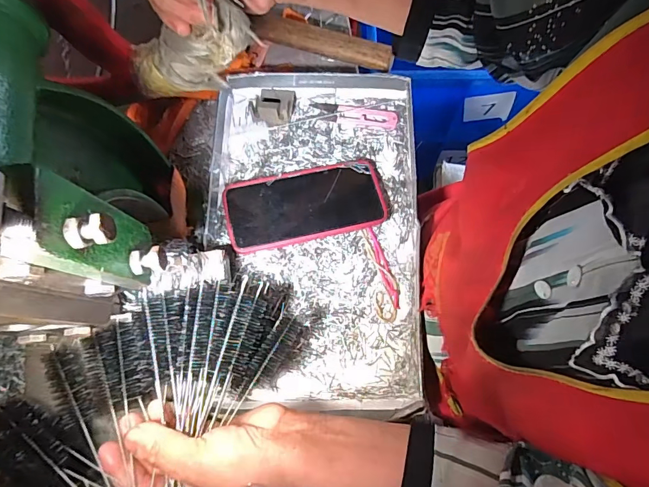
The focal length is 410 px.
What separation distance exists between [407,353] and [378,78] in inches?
11.89

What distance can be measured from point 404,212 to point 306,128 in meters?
0.148

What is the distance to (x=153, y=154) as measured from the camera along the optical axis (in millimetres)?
398

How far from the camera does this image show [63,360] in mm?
325

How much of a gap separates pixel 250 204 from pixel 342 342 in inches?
6.63

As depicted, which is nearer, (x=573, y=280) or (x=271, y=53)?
(x=573, y=280)

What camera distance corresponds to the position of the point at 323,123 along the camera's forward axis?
47.3cm

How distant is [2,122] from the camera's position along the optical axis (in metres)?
0.221

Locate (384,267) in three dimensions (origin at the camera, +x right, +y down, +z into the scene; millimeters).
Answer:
(63, 25, 425)

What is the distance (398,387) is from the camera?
39.4 cm

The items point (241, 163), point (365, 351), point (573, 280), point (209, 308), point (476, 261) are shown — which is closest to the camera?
point (573, 280)

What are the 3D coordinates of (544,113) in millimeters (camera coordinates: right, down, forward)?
(140, -83, 248)

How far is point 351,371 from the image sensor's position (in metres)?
0.400

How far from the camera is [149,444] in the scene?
283 millimetres

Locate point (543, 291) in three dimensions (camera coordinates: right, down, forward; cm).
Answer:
(14.8, 3.2, 26.4)

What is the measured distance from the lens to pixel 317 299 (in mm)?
416

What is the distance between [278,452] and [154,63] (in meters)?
0.307

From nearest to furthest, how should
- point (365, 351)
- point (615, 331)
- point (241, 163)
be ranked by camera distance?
1. point (615, 331)
2. point (365, 351)
3. point (241, 163)

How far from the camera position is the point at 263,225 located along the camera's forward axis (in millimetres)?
416

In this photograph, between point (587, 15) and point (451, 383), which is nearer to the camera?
point (587, 15)

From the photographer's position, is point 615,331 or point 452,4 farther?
point 452,4

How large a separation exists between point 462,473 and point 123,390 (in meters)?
0.252

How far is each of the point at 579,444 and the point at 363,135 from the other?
357 mm
